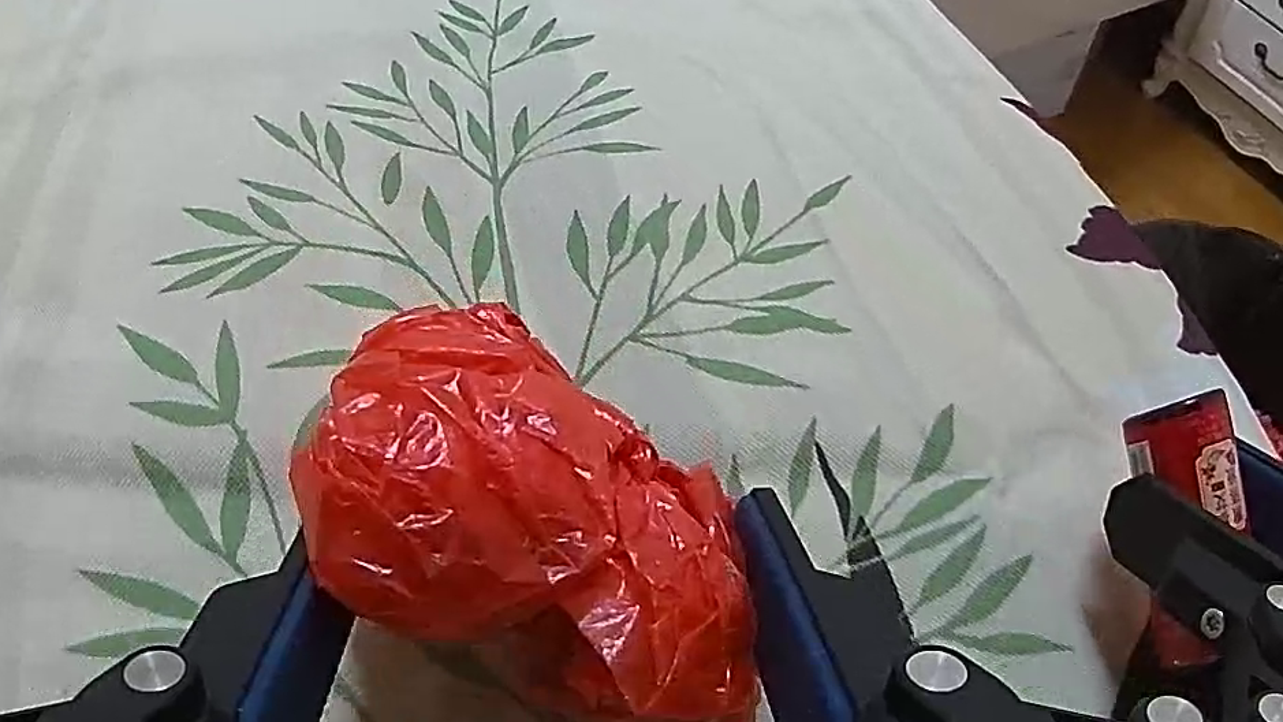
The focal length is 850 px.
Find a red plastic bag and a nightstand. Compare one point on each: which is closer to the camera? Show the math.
Red plastic bag: pixel (467, 494), depth: about 9.0 cm
Nightstand: pixel (1242, 44), depth: about 126.8 cm
Comparison: 9.0 < 126.8
Answer: red plastic bag
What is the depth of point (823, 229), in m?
0.207
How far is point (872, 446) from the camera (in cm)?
16.3
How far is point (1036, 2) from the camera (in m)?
1.026
